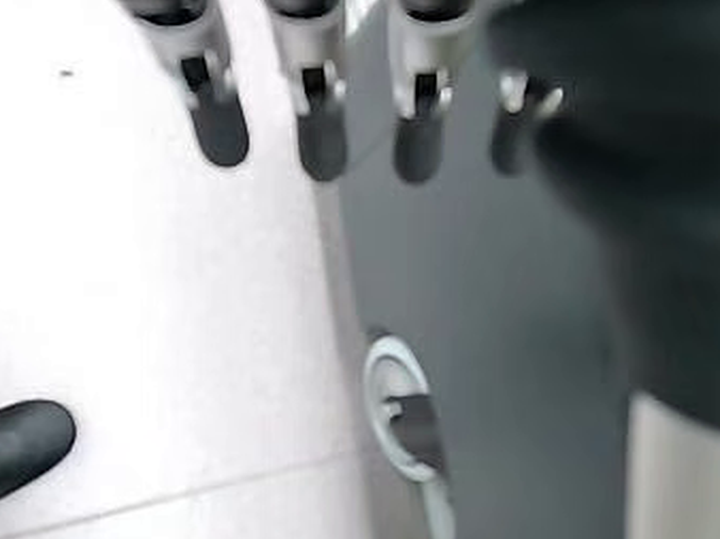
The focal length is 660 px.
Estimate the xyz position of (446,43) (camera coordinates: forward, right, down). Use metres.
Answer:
(0.155, 0.020, -0.050)

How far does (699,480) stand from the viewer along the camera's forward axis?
81 millimetres

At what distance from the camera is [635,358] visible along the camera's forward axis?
3.14 inches

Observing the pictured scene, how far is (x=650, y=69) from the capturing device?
0.06m

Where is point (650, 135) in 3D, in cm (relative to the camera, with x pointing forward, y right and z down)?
(6.6, 2.9, -1.3)

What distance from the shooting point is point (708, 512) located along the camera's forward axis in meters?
0.08

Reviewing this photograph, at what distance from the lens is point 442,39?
0.503 feet

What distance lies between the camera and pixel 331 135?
190 millimetres

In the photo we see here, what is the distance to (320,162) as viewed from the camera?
0.656ft

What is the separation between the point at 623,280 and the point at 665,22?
2.8cm

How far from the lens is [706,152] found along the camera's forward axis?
64 mm

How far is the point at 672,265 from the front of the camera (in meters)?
0.07

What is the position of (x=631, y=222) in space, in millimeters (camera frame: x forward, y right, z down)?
(70, 29, -5)
